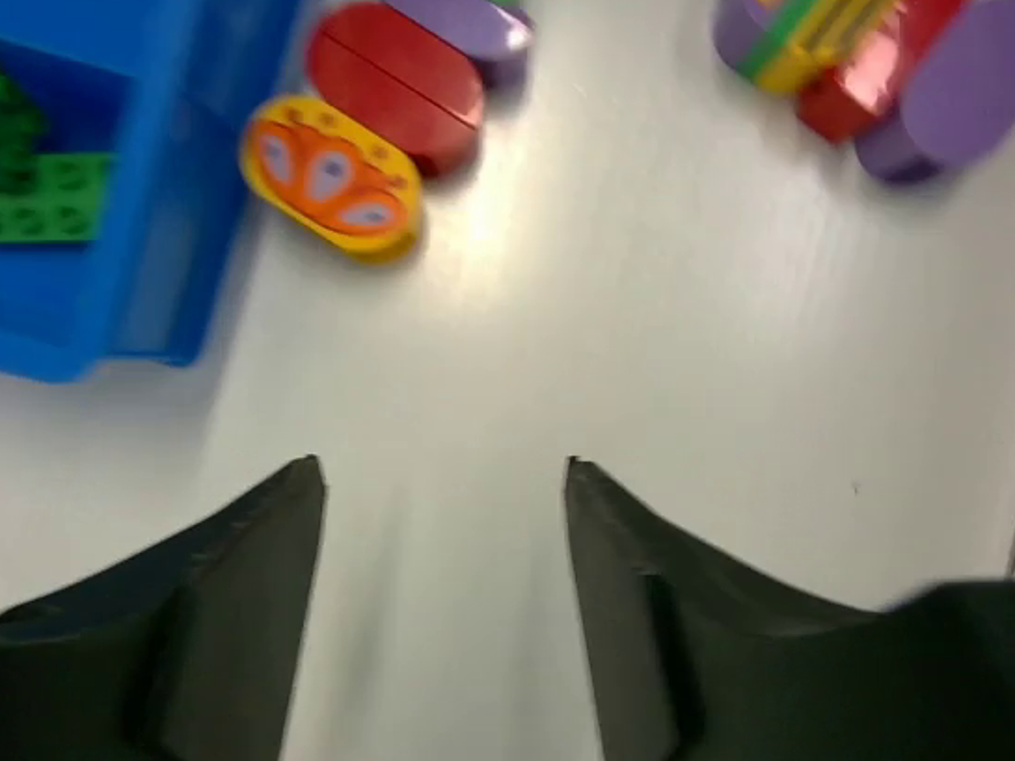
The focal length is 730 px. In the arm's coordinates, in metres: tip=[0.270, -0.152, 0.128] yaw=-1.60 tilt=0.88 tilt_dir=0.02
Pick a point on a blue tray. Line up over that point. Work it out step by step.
Blue tray: at (151, 64)
Spot straight below the gripper: (478, 441)
Error right in the picture ≈ -0.080 m
Error up in the picture ≈ 0.107 m
Picture right, in the arm's axes = (cos(yaw), sin(yaw)) = (cos(-1.60), sin(-1.60)) = (-0.029, -1.000)
Picture up, in the arm's axes = (-sin(yaw), cos(yaw)) = (1.000, -0.029)
Move = error right × picture right + error up × picture up = -0.080 × (-0.029, -1.000) + 0.107 × (1.000, -0.029) = (0.109, 0.077) m
New position = tip + move = (0.270, -0.152) + (0.109, 0.077) = (0.379, -0.075) m
Distance to move = √(0.109² + 0.077²) = 0.133 m
Already lined up (within 0.02 m)? 0.133 ≥ 0.02, so no
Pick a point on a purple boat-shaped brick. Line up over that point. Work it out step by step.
Purple boat-shaped brick: at (995, 62)
Spot straight below the gripper: (478, 441)
Error right in the picture ≈ 0.173 m
Error up in the picture ≈ 0.125 m
Picture right, in the arm's axes = (cos(yaw), sin(yaw)) = (cos(-1.60), sin(-1.60)) = (-0.029, -1.000)
Picture up, in the arm's axes = (-sin(yaw), cos(yaw)) = (1.000, -0.029)
Move = error right × picture right + error up × picture up = 0.173 × (-0.029, -1.000) + 0.125 × (1.000, -0.029) = (0.120, -0.177) m
New position = tip + move = (0.270, -0.152) + (0.120, -0.177) = (0.390, -0.329) m
Distance to move = √(0.120² + (-0.177)²) = 0.214 m
Already lined up (within 0.02 m)? 0.214 ≥ 0.02, so no
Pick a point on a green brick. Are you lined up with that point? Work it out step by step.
Green brick: at (60, 211)
Spot straight below the gripper: (478, 441)
Error right in the picture ≈ -0.150 m
Error up in the picture ≈ 0.087 m
Picture right, in the arm's axes = (cos(yaw), sin(yaw)) = (cos(-1.60), sin(-1.60)) = (-0.029, -1.000)
Picture up, in the arm's axes = (-sin(yaw), cos(yaw)) = (1.000, -0.029)
Move = error right × picture right + error up × picture up = -0.150 × (-0.029, -1.000) + 0.087 × (1.000, -0.029) = (0.091, 0.147) m
New position = tip + move = (0.270, -0.152) + (0.091, 0.147) = (0.361, -0.005) m
Distance to move = √(0.091² + 0.147²) = 0.173 m
Lined up (within 0.02 m)? 0.173 ≥ 0.02, so no
